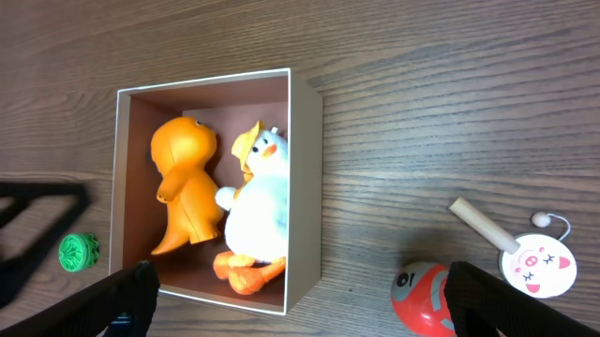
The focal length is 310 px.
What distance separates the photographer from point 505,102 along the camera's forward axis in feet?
0.855

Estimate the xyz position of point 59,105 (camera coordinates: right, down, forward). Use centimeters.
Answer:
(-38.1, -10.0, 48.3)

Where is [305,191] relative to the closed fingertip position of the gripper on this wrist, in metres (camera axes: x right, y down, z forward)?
(0.007, -0.014, 0.167)

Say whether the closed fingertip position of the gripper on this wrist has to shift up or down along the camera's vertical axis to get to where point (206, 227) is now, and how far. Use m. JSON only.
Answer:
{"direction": "down", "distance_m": 0.026}

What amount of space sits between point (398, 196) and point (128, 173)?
27.0 cm

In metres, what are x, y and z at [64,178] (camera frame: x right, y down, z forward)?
(-0.363, 0.017, 0.468)

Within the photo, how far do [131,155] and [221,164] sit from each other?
0.314 feet

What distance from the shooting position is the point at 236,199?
27.5cm

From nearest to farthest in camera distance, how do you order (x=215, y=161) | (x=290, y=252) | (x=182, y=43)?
(x=290, y=252)
(x=215, y=161)
(x=182, y=43)

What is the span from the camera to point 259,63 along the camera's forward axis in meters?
0.353

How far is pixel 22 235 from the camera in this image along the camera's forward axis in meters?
0.497

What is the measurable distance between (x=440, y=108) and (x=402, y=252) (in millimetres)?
139

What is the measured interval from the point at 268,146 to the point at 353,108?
0.314 ft

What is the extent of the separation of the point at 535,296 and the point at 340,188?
18.0cm

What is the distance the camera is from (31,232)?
19.23 inches

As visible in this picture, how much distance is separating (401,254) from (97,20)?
0.539 meters

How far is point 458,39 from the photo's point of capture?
27.7 centimetres

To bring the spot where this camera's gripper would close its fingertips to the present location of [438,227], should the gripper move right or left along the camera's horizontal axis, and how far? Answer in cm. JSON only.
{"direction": "right", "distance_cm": 12.8}

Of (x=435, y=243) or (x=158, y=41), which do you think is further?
(x=158, y=41)

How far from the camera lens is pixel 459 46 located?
0.276 meters

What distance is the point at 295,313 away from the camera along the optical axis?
0.320m

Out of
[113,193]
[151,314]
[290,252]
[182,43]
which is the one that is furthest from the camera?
[182,43]

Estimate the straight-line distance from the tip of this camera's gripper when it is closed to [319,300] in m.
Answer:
0.240

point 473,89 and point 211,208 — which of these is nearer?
point 473,89

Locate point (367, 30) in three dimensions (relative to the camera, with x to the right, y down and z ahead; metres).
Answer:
(0.072, -0.139, 0.308)

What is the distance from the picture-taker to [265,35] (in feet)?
1.154
